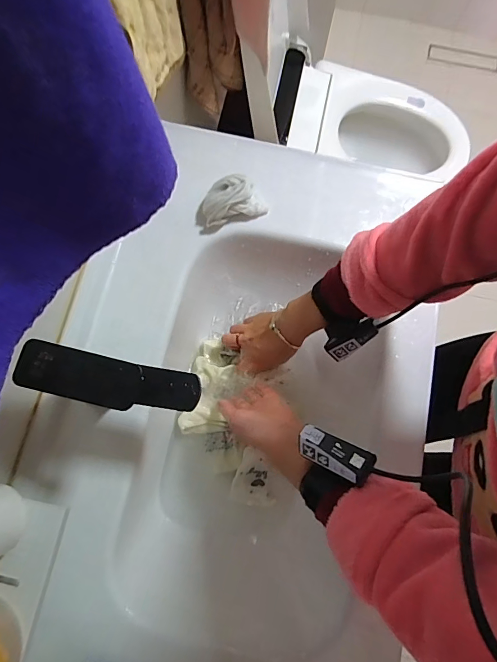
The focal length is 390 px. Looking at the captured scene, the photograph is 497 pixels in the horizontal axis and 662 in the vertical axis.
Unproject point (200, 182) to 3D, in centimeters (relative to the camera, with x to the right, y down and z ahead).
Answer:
(-7.0, -22.0, 57.7)

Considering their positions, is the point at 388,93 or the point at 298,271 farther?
the point at 388,93

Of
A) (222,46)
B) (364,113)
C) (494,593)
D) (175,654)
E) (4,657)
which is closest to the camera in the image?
(494,593)

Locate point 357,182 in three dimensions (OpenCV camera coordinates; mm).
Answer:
(162, -220, 578)

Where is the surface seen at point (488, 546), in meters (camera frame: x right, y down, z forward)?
(0.188, 0.168, 0.304)

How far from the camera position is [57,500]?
0.470 meters

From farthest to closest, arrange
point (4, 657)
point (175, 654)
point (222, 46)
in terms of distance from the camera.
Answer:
1. point (222, 46)
2. point (175, 654)
3. point (4, 657)

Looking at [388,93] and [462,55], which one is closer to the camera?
[388,93]

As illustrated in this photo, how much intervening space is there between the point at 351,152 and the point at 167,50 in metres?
0.792

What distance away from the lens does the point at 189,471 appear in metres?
0.587

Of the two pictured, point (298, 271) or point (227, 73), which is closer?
point (298, 271)

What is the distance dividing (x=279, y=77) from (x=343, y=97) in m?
0.197

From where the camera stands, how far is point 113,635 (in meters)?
0.438

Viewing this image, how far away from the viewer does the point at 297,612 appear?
467 mm

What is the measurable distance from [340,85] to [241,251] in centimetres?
82.6

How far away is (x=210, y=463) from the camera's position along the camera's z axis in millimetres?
591

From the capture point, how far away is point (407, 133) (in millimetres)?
1122

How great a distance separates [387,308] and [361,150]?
35.80 inches

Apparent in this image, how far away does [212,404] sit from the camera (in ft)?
1.965

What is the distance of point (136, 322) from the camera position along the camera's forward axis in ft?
1.755

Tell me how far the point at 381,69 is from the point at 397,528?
6.918 ft

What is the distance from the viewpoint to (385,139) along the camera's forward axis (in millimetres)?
1134

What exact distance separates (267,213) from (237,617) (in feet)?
1.725
